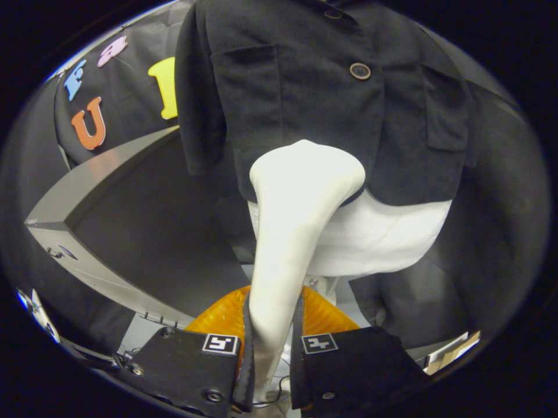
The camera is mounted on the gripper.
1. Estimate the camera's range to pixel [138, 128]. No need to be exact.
521 millimeters.
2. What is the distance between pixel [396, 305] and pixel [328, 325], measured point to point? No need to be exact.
868 millimeters.
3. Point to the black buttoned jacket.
[328, 98]
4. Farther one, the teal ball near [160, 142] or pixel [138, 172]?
Not in frame.
